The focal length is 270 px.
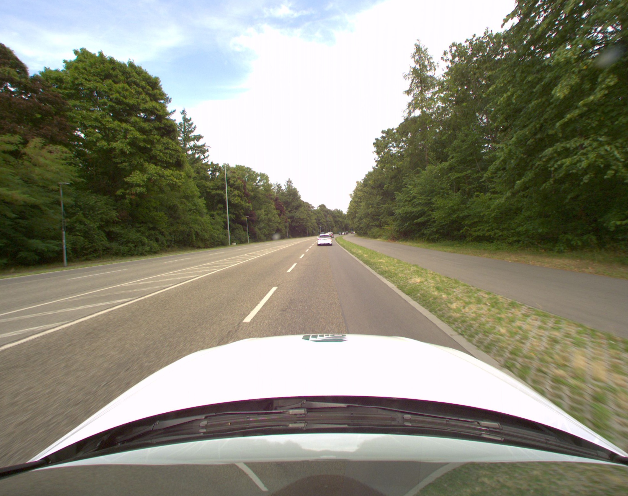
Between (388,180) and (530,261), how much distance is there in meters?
33.7

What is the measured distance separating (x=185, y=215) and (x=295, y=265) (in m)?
27.1

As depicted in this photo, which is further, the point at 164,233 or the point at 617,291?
the point at 164,233

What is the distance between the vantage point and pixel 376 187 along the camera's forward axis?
48217 mm

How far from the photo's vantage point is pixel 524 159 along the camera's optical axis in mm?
10183

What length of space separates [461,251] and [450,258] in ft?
11.4

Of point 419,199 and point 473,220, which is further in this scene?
point 419,199

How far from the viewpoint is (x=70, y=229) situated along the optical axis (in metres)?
20.1

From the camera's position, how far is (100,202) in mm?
23209

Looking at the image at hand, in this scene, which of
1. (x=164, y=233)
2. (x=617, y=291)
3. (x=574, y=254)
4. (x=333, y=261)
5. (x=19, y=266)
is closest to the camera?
(x=617, y=291)

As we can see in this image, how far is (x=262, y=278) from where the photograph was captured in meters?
9.33

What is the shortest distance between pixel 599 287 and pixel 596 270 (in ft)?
7.77

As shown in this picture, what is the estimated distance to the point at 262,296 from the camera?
6.72 meters

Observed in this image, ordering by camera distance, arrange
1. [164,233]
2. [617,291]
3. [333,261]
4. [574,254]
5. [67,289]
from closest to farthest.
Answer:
[617,291]
[67,289]
[574,254]
[333,261]
[164,233]

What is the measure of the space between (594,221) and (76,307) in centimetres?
1744

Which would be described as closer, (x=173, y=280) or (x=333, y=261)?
(x=173, y=280)

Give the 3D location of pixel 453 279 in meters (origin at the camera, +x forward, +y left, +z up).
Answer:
(7.79, -4.07, -0.89)

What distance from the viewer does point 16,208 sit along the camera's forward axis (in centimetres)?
1634

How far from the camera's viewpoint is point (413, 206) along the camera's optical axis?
26.7 metres

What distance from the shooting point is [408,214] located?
2634cm

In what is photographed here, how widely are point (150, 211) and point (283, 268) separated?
25396mm

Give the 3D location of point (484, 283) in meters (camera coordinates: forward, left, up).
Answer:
(7.07, -4.53, -0.93)

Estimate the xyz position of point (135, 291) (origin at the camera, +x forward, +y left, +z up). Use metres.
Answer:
(7.90, 5.10, -1.20)
